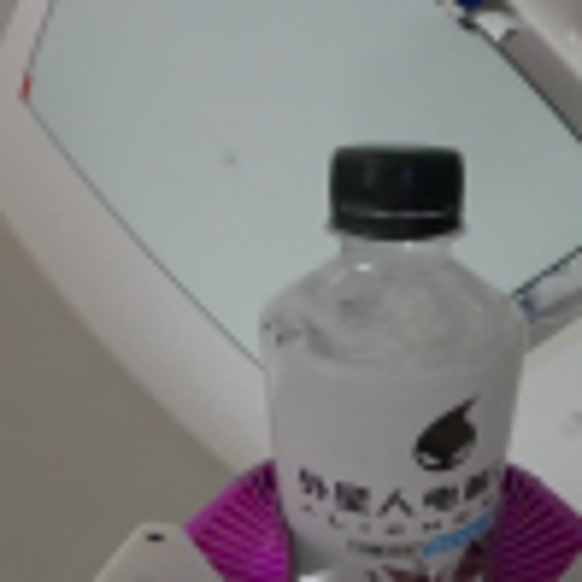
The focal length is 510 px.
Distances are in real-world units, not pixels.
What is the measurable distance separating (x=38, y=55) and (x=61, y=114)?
19.1 cm

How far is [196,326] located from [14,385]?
76.9cm

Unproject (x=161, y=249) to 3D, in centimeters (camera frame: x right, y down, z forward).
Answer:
(-32.9, -9.9, 126.8)

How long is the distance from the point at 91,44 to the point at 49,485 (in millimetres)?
1416

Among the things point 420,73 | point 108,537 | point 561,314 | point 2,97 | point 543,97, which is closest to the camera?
point 543,97

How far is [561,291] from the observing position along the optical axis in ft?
4.004

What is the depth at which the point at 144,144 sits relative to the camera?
1119 millimetres

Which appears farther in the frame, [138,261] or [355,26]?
[138,261]

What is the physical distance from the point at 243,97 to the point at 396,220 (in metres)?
0.912

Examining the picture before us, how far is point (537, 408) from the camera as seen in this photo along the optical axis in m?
1.426

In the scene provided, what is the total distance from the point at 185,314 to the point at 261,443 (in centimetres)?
59.0

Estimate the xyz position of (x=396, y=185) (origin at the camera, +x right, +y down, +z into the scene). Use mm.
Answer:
(20, -21, 98)

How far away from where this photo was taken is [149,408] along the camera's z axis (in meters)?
2.042

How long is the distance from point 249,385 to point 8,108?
1501 mm

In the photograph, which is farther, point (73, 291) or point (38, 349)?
point (73, 291)

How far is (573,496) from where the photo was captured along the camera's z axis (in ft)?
4.999

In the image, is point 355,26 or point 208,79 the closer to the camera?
point 355,26

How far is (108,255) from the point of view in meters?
1.850

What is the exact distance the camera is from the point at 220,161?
1038 millimetres

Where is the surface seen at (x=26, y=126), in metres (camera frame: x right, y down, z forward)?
(-1.100, -0.624, 1.796)

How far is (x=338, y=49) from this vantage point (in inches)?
31.41

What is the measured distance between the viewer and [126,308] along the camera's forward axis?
1.928m

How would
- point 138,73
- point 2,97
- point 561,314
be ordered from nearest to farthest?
1. point 138,73
2. point 561,314
3. point 2,97
